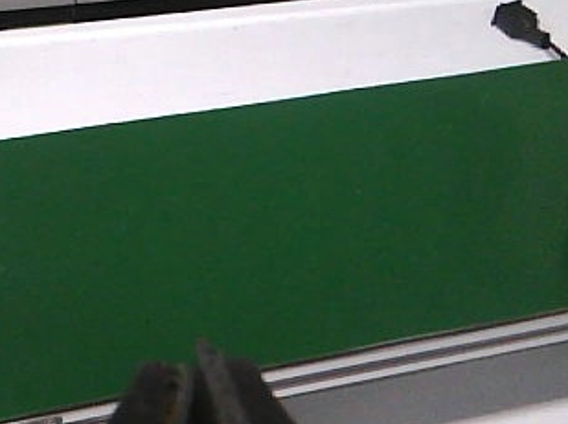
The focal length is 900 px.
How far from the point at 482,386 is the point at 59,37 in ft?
1.116

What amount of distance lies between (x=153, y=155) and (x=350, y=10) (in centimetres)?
26.4

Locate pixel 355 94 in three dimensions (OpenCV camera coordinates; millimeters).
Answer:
(35, -58, 453)

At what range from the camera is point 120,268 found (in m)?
0.363

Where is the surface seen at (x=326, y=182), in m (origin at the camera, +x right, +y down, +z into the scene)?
(0.019, -0.013, 0.409)

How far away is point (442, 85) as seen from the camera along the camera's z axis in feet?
1.522

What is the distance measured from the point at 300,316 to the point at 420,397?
0.091 m

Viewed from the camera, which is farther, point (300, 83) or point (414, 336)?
point (300, 83)

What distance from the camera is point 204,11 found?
0.610m

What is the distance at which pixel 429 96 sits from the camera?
1.500 ft

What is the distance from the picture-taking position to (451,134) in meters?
0.439

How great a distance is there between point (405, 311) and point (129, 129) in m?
0.155

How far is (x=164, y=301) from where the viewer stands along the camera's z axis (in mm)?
353

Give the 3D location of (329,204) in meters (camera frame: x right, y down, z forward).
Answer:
(0.020, -0.003, 0.399)

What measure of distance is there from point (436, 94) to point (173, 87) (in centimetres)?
17.2

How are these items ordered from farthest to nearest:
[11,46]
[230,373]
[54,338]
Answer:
[11,46] → [54,338] → [230,373]

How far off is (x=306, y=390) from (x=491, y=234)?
4.27 inches

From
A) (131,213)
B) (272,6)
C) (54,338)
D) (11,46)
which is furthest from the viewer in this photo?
(272,6)

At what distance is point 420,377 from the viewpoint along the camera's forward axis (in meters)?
0.383

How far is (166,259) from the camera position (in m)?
0.369

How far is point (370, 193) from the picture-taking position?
40.6 centimetres

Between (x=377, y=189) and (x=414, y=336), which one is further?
(x=377, y=189)

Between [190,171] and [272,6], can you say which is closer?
[190,171]
